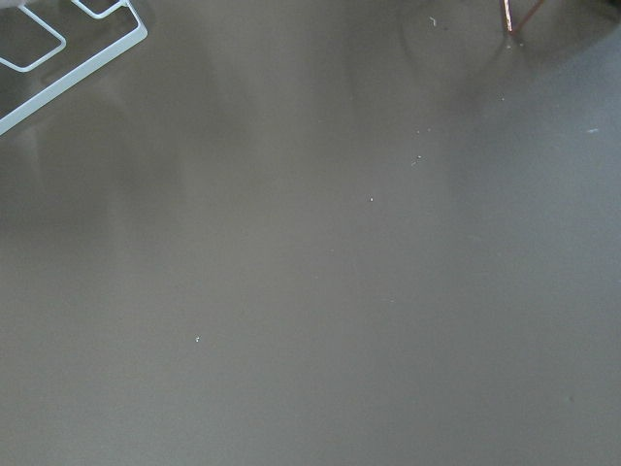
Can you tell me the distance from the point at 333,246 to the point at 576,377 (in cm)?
20.5

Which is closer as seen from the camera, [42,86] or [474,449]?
[474,449]

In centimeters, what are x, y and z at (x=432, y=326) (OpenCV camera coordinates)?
(9.2, 6.9, 34.2)

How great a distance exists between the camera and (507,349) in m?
0.338

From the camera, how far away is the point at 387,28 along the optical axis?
35.1cm

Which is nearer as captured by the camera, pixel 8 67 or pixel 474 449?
pixel 474 449

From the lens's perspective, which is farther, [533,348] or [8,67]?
[8,67]

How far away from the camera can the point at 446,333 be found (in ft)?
1.118

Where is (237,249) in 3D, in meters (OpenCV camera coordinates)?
(-0.057, 0.011, 0.351)

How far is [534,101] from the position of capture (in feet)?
1.130

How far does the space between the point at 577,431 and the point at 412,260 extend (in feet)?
0.571

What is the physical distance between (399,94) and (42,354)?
346 millimetres

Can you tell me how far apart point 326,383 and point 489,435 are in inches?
4.99

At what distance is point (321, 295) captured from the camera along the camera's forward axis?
347mm

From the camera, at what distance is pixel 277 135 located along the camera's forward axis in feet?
1.156

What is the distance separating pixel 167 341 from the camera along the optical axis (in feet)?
1.152

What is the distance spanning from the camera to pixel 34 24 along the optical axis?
0.360m

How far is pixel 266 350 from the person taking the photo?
0.347m

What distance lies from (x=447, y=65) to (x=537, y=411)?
0.883 ft

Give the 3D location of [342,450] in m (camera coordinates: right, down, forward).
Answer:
(0.023, 0.163, 0.342)

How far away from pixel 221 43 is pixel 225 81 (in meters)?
0.031
